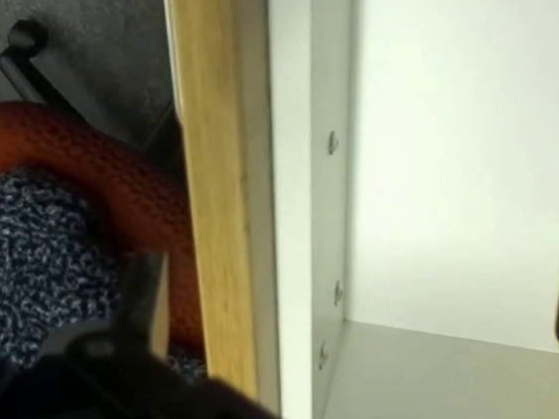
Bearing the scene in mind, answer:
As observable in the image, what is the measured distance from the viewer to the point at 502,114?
0.981 feet

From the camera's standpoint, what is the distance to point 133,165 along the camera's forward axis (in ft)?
2.372

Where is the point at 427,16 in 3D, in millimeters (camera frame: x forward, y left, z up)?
(283, -56, 74)

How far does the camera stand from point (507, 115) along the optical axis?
0.298m

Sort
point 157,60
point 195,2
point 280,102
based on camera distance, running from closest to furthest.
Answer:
point 195,2 < point 280,102 < point 157,60

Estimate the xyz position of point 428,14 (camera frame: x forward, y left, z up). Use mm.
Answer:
(283, -57, 75)

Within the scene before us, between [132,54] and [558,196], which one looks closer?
[558,196]

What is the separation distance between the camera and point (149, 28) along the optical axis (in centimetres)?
114.7

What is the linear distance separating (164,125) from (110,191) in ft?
1.328

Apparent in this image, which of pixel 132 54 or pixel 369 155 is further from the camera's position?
pixel 132 54

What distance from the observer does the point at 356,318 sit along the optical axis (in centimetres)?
37.3

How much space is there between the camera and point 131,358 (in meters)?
0.112

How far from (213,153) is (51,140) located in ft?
1.708

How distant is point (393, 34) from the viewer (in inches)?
11.40

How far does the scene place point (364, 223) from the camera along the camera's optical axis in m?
0.340

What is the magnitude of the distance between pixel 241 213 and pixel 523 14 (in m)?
0.138

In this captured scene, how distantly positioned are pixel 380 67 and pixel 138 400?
22.4 centimetres

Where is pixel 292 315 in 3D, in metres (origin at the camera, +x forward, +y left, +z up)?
(0.261, -0.004, -0.038)

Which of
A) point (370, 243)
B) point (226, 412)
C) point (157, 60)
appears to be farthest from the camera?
point (157, 60)

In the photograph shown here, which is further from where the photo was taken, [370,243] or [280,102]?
[370,243]

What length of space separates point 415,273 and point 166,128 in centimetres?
79.1

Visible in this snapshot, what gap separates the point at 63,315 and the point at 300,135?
1.597ft

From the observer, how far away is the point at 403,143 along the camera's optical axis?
315 mm
